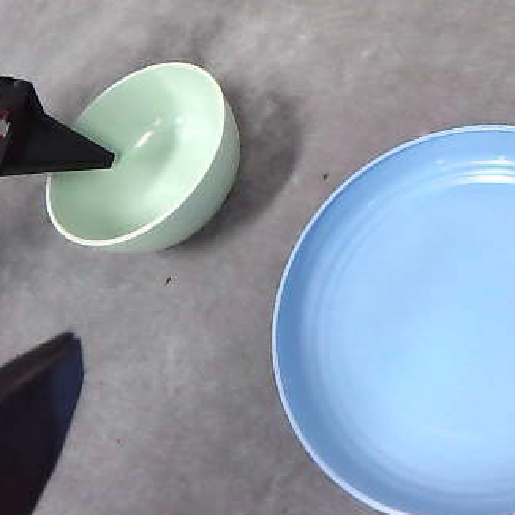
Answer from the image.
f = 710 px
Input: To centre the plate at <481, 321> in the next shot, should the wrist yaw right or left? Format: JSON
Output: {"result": "right"}
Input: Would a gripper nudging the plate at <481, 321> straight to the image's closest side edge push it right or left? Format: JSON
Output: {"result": "right"}
